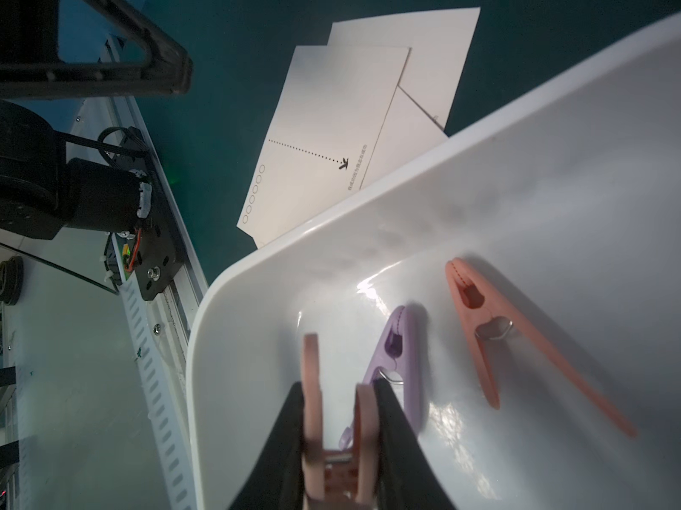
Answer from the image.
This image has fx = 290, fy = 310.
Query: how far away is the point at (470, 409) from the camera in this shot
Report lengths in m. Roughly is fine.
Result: 0.14 m
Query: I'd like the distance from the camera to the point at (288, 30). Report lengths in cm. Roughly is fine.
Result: 22 cm
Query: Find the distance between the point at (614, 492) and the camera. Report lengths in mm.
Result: 114 mm
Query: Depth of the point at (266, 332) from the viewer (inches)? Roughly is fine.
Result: 7 in
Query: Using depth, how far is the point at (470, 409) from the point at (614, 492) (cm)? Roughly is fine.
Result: 5 cm
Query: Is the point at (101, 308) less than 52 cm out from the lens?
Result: Yes
